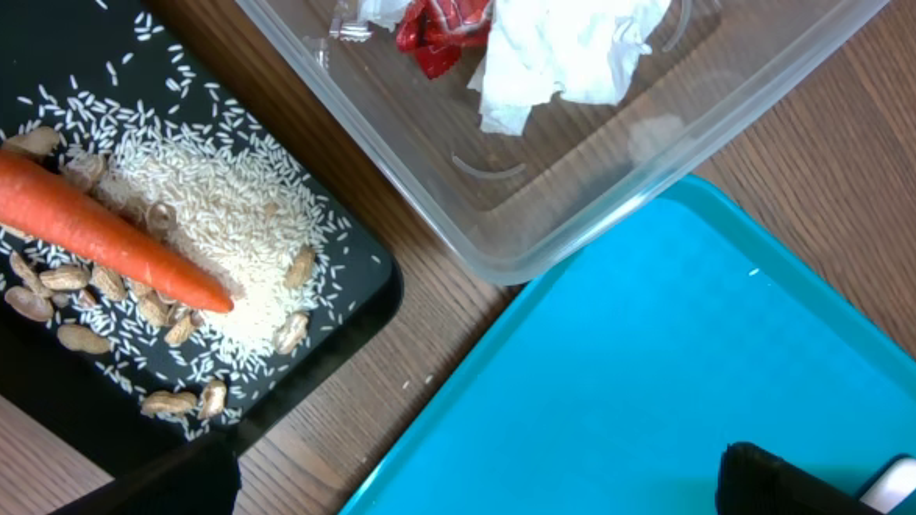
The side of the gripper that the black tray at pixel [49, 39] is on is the left.
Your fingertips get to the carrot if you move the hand 20 cm left, 1 cm up and 15 cm forward.
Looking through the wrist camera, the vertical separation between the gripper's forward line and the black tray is 7 cm up.
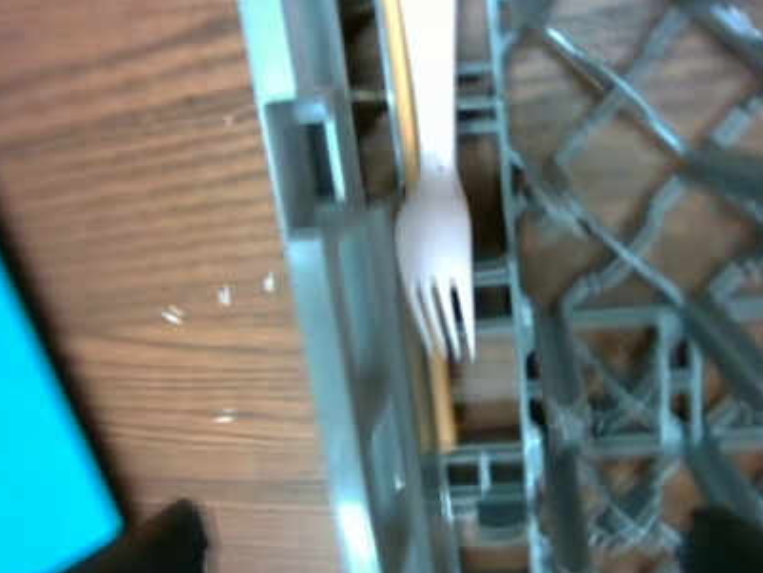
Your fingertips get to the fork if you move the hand 0 cm left, 2 cm up and 10 cm forward.
